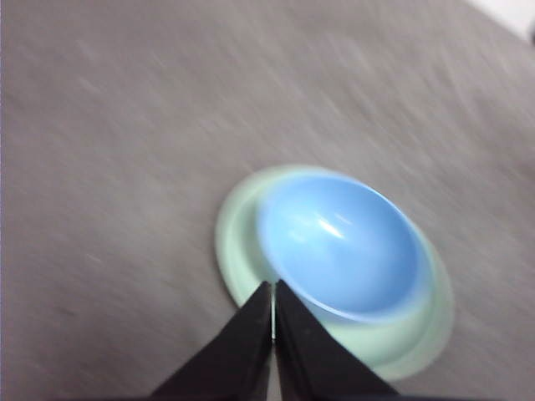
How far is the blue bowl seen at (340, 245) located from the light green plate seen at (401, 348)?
10.0cm.
